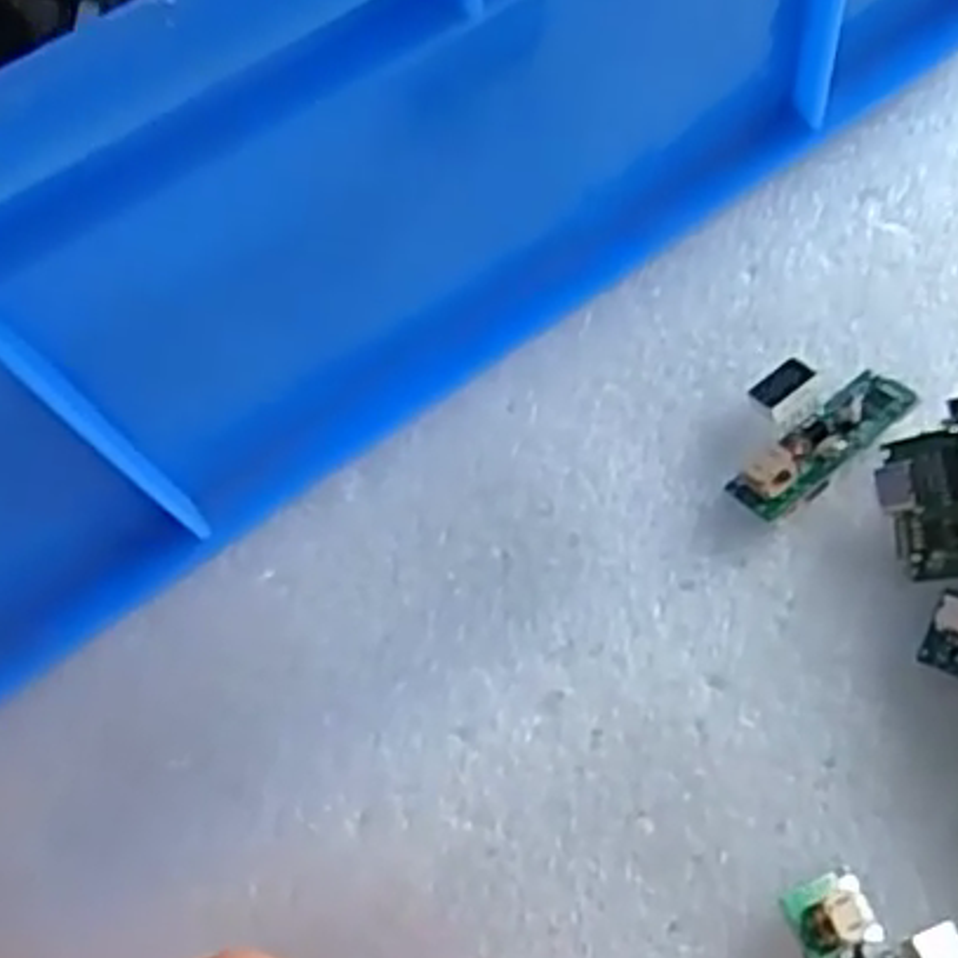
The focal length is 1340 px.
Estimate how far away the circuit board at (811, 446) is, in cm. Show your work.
Endpoints: (742, 505), (893, 378)
True size ≈ 3.7 cm
Size in pixels = √((893 - 742)² + (505 - 378)²) = 197 px
Distance = focal length · true size / size in pixels = 1340 · 3.7 / 197 = 25.2 cm
